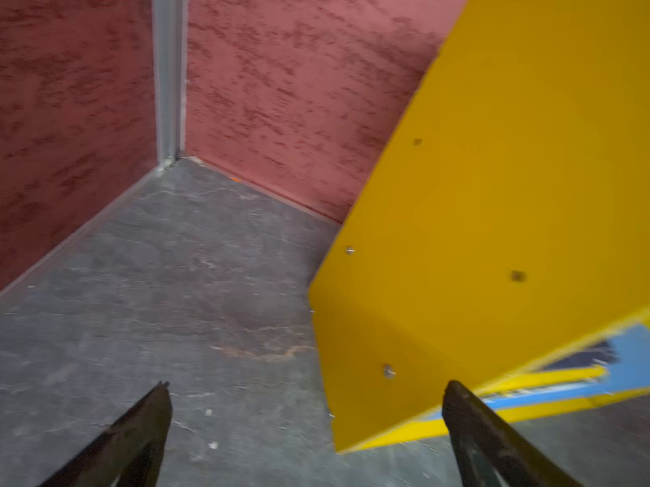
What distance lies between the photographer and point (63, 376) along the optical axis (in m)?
0.254

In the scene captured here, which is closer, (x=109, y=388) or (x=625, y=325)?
(x=625, y=325)

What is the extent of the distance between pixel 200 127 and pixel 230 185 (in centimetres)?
12.3

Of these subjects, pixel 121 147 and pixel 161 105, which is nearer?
pixel 121 147

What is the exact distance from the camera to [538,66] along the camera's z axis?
0.154m

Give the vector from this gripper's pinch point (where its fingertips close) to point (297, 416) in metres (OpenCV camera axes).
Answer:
(-0.026, 0.137, 0.222)

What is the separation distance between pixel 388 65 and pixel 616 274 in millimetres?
393

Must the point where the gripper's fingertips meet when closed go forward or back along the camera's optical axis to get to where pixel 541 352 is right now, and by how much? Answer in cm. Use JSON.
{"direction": "forward", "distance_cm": 4.5}

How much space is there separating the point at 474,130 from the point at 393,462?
34.0 centimetres

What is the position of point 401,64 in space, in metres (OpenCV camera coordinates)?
(0.111, -0.245, 0.408)

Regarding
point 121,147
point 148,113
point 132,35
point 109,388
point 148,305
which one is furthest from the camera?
point 148,113

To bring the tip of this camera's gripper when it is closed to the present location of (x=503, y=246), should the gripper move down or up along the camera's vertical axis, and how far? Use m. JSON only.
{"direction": "up", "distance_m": 0.049}

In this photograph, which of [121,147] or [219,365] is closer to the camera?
[219,365]

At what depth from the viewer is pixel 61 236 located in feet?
1.219

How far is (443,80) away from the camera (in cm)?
21.6

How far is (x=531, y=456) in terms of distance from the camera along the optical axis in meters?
0.067

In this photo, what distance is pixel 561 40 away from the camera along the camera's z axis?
14.5 centimetres

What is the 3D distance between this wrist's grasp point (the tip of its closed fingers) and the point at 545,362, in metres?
0.123

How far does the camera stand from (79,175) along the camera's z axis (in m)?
0.364

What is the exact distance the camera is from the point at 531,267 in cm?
14.7

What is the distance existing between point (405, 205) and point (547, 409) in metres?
0.452

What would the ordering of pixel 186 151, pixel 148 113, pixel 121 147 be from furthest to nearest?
pixel 186 151 > pixel 148 113 > pixel 121 147

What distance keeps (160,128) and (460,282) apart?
0.559 m

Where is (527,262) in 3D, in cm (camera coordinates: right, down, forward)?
(10.4, 0.9, 14.9)

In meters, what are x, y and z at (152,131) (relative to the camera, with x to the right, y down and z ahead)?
(-0.324, -0.196, 0.491)

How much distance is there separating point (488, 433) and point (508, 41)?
19.8 centimetres

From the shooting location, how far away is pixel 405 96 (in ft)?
1.425
